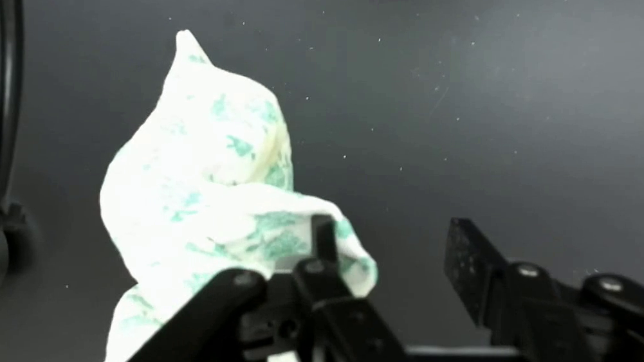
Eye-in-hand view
### How far apart are the point at x=617, y=84 and the point at x=408, y=13 in real space, point to point? Report lengths in inches.
6.3 inches

### between the point at x=482, y=263 and the point at x=642, y=69 which is further from camera
the point at x=642, y=69

### Guess how far the point at x=408, y=13 is from the lens. Report lengths in inches.
14.6 inches

### How much is the distance from the point at x=359, y=136 to the point at x=482, y=263? Report lengths in inches.
9.8 inches

### How far back from the lens is the point at x=343, y=84? Report lengths in inches.
15.0 inches

